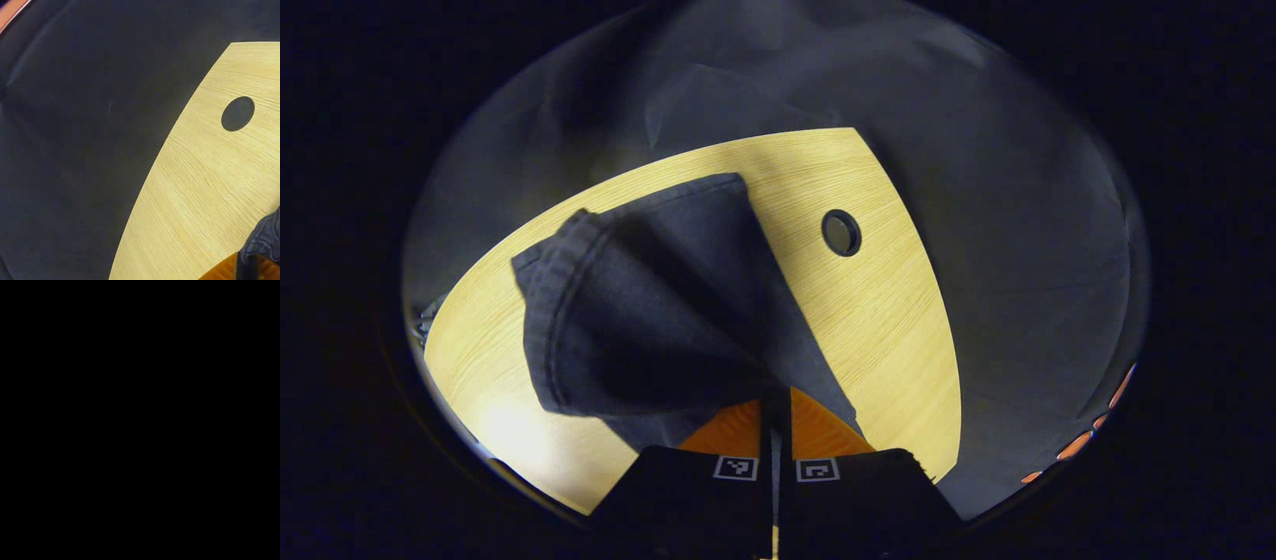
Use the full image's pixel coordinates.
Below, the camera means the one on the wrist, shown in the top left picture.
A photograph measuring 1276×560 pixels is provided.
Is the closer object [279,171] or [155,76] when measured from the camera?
[279,171]

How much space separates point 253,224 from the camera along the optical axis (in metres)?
0.178

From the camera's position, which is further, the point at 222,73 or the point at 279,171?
the point at 222,73

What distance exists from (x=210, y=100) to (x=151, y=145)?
0.139 meters

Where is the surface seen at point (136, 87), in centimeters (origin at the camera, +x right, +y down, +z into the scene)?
(-1.1, -9.5, 33.8)

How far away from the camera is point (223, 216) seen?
21.9 centimetres

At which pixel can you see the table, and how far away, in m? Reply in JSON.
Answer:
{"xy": [213, 187], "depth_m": 0.253}

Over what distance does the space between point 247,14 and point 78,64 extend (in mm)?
322

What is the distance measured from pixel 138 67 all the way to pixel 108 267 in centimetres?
50.1

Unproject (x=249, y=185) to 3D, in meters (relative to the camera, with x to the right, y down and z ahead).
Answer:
(0.118, 0.056, 0.204)

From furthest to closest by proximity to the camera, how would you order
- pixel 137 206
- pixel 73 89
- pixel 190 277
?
pixel 137 206 > pixel 73 89 > pixel 190 277

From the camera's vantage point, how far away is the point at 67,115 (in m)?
0.311

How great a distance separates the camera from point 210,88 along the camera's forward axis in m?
0.348

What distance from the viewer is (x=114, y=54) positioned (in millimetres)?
305

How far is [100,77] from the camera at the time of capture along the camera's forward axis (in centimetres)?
31.1

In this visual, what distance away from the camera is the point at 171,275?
264mm

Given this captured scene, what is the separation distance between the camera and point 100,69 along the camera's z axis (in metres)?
0.306

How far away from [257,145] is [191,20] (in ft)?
0.904
